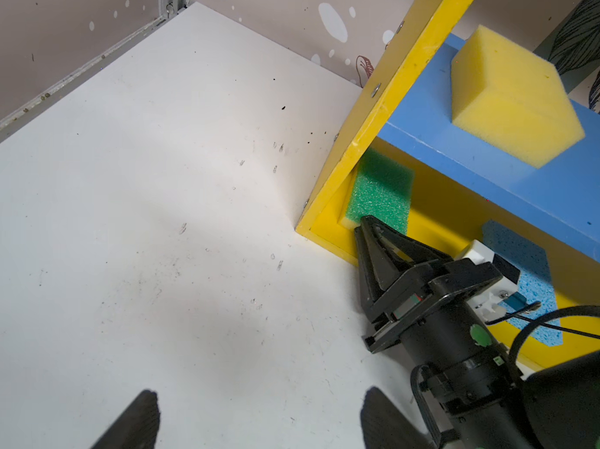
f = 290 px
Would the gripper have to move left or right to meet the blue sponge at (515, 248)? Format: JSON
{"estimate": "right"}
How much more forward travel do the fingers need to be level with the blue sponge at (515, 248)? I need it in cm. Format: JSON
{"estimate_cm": 24.0}
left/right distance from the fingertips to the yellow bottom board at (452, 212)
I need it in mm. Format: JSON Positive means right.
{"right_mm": 245}
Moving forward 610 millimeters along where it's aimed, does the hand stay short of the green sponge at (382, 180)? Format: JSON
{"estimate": false}
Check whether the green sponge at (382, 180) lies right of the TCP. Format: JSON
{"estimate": true}
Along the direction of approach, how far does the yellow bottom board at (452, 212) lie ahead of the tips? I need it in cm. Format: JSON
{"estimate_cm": 28.0}
